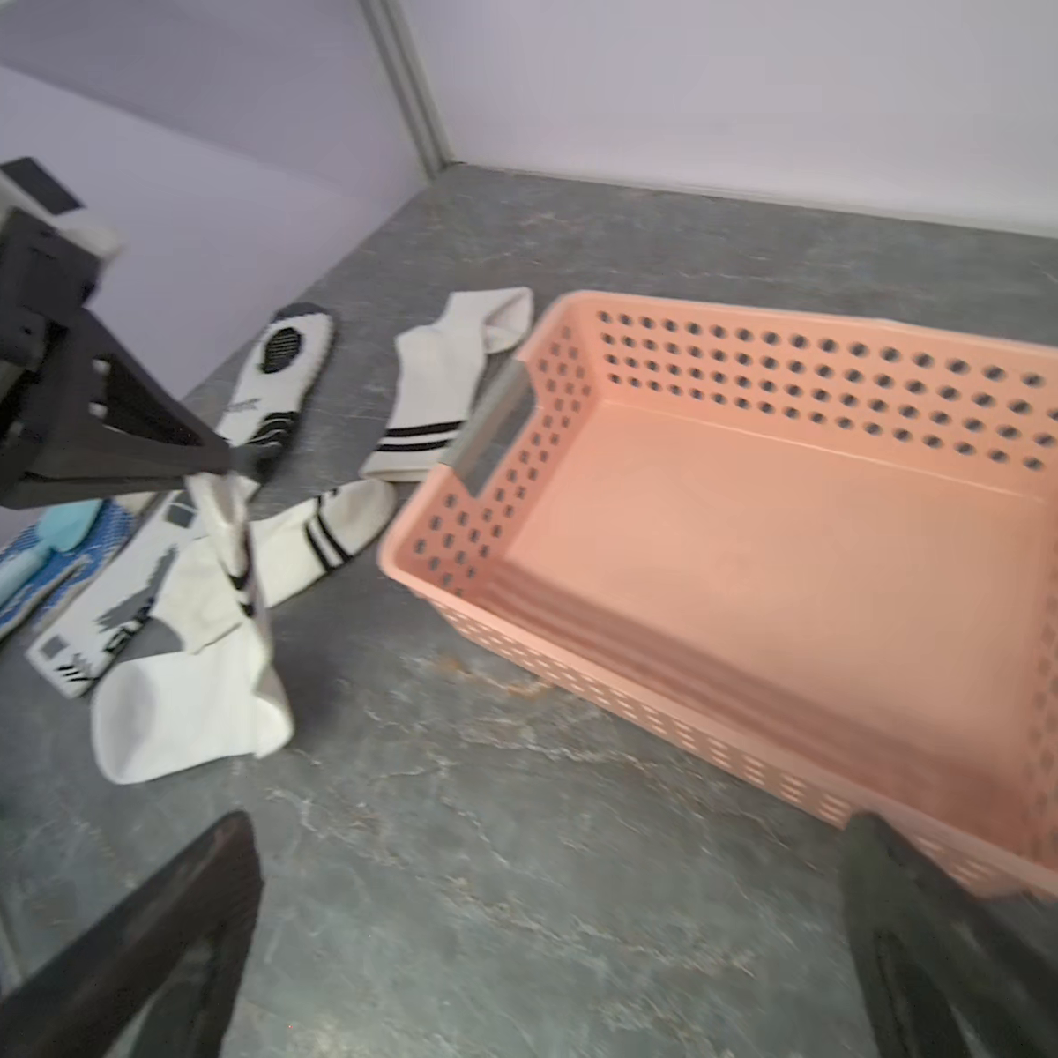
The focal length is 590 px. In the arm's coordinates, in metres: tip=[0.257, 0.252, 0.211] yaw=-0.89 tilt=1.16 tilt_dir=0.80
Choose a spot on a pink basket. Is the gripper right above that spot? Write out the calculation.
Pink basket: at (838, 333)
Where the gripper would land: (673, 961)
Gap right in the picture ≈ 0.123 m
Gap up in the picture ≈ 0.241 m
Picture right, in the arm's axes = (cos(yaw), sin(yaw)) = (cos(-0.89), sin(-0.89)) = (0.629, -0.777)
Picture up, in the arm's axes = (-sin(yaw), cos(yaw)) = (0.777, 0.629)
Move = gap right × picture right + gap up × picture up = 0.123 × (0.629, -0.777) + 0.241 × (0.777, 0.629) = (0.265, 0.056) m
New position = tip + move = (0.257, 0.252) + (0.265, 0.056) = (0.522, 0.308) m
Distance to move = √(0.265² + 0.056²) = 0.271 m
Lined up (within 0.02 m)? 0.271 ≥ 0.02, so no
